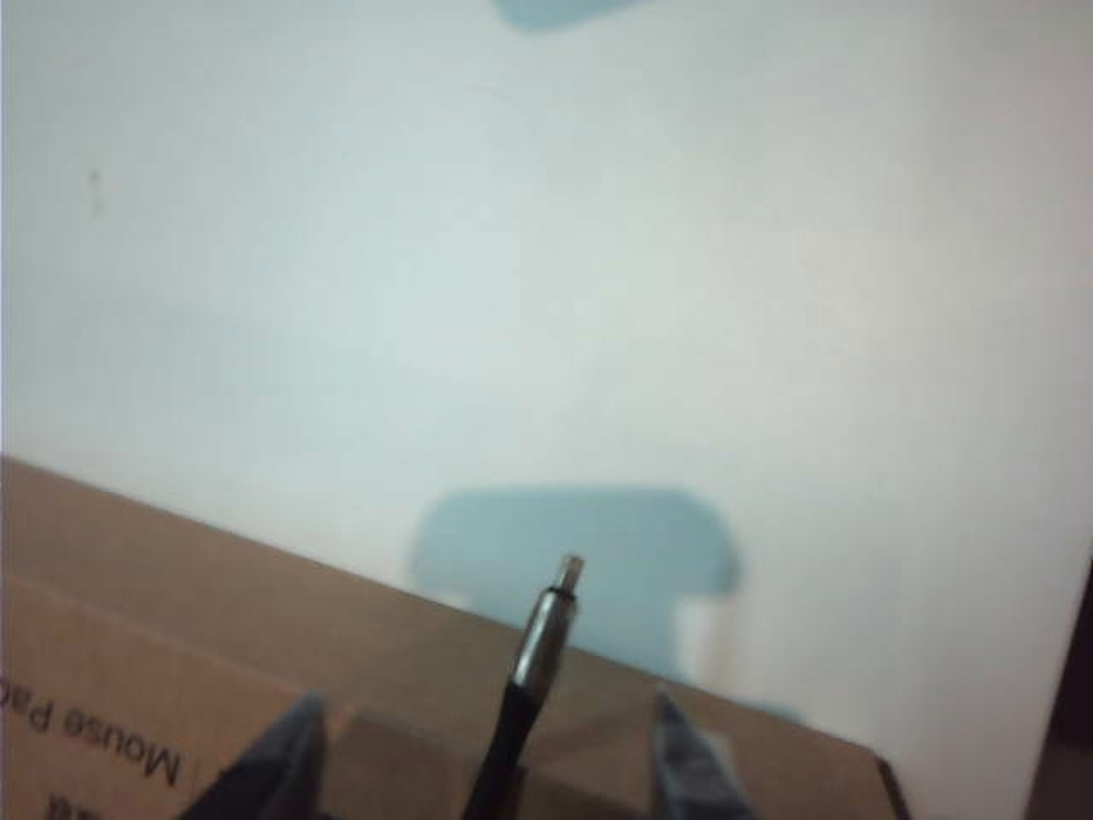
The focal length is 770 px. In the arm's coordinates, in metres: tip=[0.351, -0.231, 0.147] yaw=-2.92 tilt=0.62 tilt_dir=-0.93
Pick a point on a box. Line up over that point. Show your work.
Box: pixel (164, 632)
Going straight down, the gripper lands at: (648, 581)
Offset right in the picture ≈ -0.087 m
Offset up in the picture ≈ -0.005 m
Picture right, in the arm's axes = (cos(yaw), sin(yaw)) = (cos(-2.92), sin(-2.92)) = (-0.976, -0.220)
Picture up, in the arm's axes = (-sin(yaw), cos(yaw)) = (0.220, -0.976)
Move = offset right × picture right + offset up × picture up = -0.087 × (-0.976, -0.220) + (-0.005) × (0.220, -0.976) = (0.084, 0.024) m
New position = tip + move = (0.351, -0.231) + (0.084, 0.024) = (0.435, -0.207) m
Length of the move = √(0.084² + 0.024²) = 0.087 m
Lined up before the move (within 0.02 m)? 0.087 ≥ 0.02, so no
